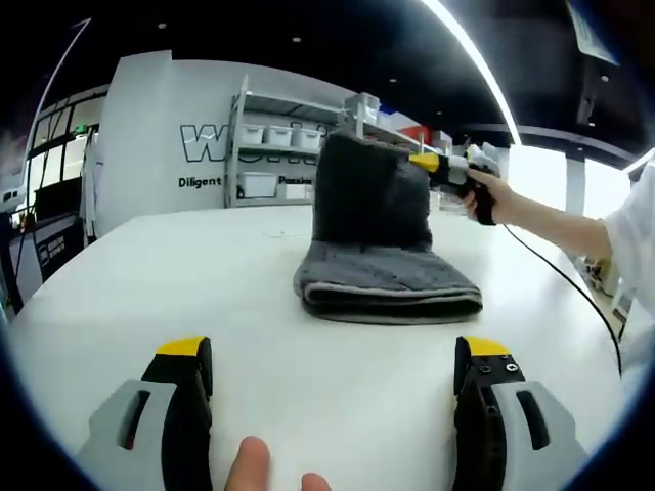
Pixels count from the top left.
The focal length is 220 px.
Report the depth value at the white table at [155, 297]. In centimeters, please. 16.3 centimeters from the camera.
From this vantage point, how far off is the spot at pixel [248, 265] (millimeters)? The spot at pixel [248, 265] sits about 274 millimeters away.
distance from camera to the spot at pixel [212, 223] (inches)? It's about 21.5 inches away.
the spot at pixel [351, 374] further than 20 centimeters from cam Nope
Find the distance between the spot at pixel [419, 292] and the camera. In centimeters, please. Roughly 16.9 centimeters.
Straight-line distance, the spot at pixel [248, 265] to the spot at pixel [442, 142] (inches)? roughly 212.0 inches
